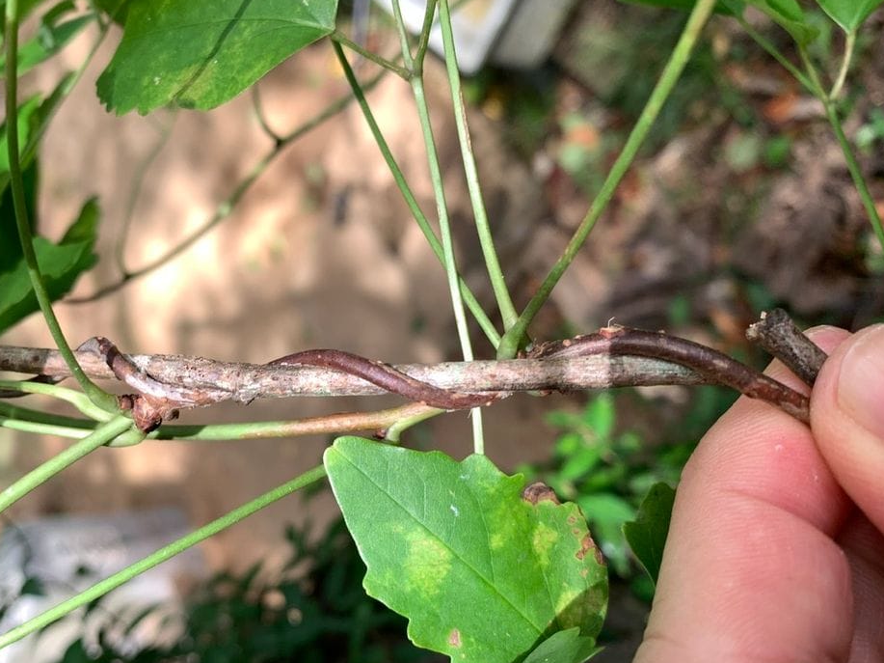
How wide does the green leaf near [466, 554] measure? 20 millimeters
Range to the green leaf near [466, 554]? 122 millimeters
